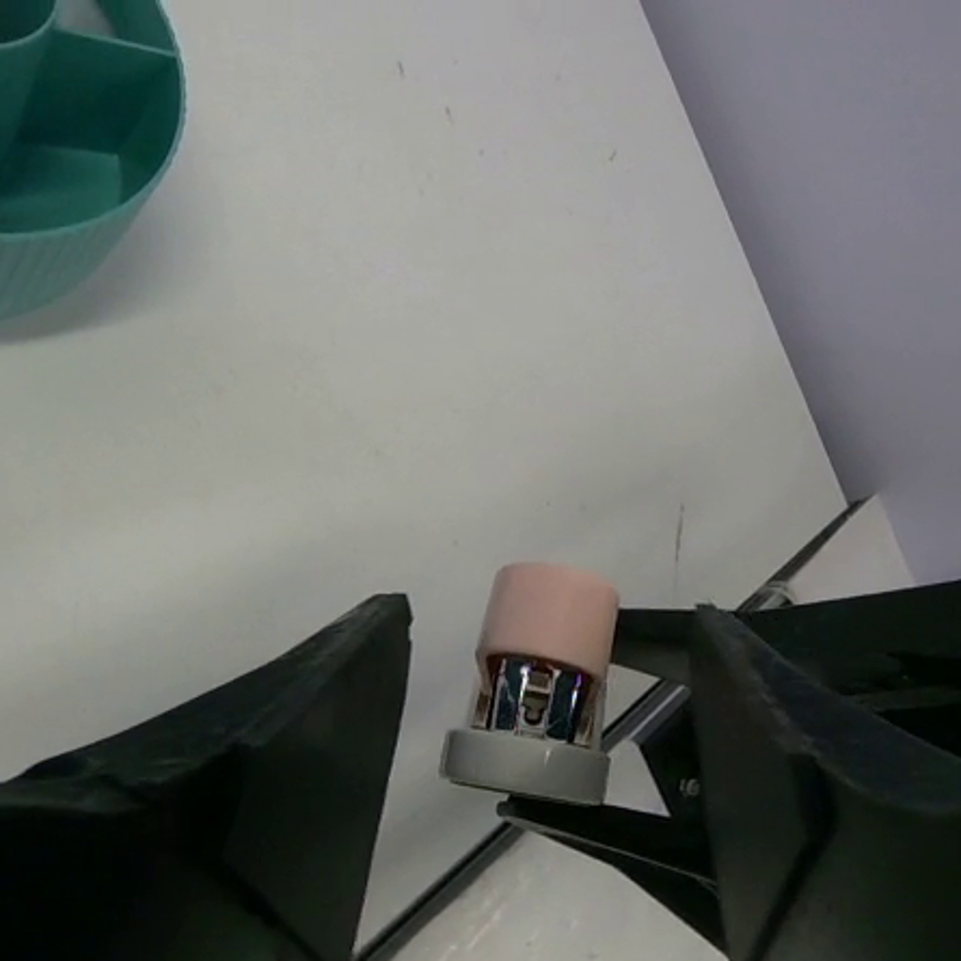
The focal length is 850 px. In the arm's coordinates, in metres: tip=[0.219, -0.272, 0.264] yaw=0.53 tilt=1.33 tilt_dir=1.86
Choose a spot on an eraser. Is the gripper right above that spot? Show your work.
Eraser: at (543, 659)
Where the gripper would land: (544, 620)
Error right in the image ~ -0.008 m
Error up in the image ~ -0.009 m
Image right, in the arm's axes = (cos(yaw), sin(yaw)) = (cos(0.53), sin(0.53)) = (0.863, 0.506)
Image up, in the arm's axes = (-sin(yaw), cos(yaw)) = (-0.506, 0.863)
Move = error right * image right + error up * image up = -0.008 * (0.863, 0.506) + (-0.009) * (-0.506, 0.863) = (-0.002, -0.012) m
Target = tip + move = (0.219, -0.272) + (-0.002, -0.012) = (0.217, -0.284) m
Length of the move = sqrt((-0.002)**2 + (-0.012)**2) = 0.012 m
Lined up (within 0.02 m)? 0.012 < 0.02, so yes
